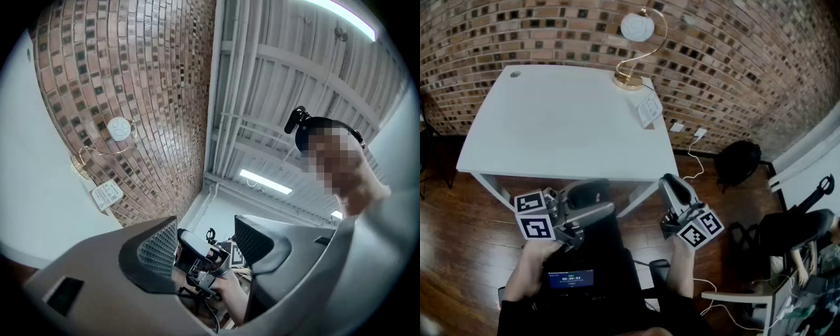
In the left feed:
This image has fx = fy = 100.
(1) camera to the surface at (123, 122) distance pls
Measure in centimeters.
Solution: Around 40.5 cm.
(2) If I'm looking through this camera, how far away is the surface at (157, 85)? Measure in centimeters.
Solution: Around 59.3 cm.
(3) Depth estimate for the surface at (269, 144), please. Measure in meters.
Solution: Around 1.965 m.
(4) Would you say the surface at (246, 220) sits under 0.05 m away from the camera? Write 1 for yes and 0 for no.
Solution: 0
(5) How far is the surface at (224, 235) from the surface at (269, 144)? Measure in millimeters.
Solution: Around 2611 mm.
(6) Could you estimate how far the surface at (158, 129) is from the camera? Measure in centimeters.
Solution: Around 82.2 cm.
